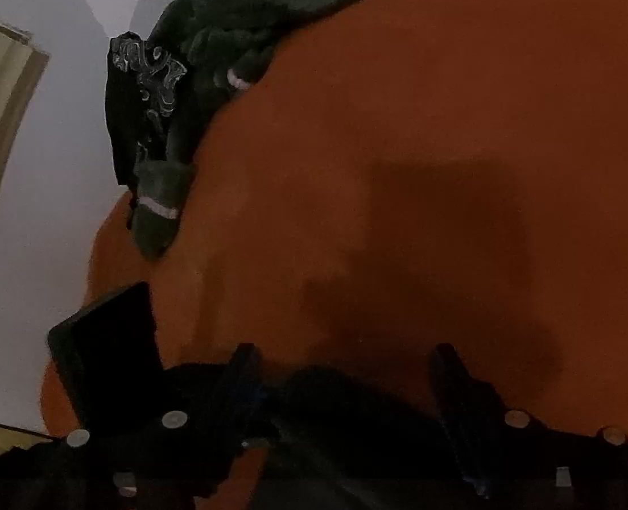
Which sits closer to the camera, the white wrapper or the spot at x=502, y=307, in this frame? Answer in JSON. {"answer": null}
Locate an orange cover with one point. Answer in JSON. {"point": [516, 102]}
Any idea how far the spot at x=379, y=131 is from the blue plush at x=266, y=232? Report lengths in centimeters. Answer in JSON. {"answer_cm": null}
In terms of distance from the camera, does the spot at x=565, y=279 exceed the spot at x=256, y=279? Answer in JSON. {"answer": false}
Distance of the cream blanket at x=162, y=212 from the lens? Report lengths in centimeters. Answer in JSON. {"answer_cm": null}
